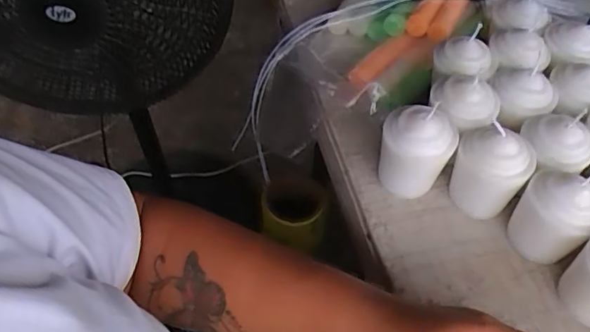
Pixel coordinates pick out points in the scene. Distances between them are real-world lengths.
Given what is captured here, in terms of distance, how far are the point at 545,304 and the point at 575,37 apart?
10.04 inches

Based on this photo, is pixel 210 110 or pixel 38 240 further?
pixel 210 110

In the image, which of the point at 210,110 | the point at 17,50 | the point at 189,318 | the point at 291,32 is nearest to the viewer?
the point at 189,318

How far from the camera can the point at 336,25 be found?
558 mm

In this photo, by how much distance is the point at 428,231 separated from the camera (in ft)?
1.40

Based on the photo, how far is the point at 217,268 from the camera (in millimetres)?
369

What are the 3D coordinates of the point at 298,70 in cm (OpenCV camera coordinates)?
(0.3, -9.7, 52.0)

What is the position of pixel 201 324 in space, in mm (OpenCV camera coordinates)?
(-70, 118, 382)

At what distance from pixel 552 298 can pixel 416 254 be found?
0.11 metres

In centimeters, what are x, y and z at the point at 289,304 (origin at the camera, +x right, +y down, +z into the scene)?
(-0.4, 9.6, 35.5)

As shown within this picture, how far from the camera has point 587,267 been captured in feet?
1.15

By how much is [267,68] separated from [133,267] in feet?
1.03

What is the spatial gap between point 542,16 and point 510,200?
0.21 metres

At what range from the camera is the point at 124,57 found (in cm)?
73.6

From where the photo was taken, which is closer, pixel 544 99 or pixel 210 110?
pixel 544 99

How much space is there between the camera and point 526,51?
0.46 m

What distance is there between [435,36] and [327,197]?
32.0 cm

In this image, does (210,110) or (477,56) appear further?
(210,110)

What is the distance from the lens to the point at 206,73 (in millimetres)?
1671

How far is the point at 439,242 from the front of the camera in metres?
0.42

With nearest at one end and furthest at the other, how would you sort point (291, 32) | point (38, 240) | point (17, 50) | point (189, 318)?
point (38, 240) < point (189, 318) < point (291, 32) < point (17, 50)

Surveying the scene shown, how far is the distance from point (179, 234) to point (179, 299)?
0.154 feet

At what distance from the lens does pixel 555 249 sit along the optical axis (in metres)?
0.39
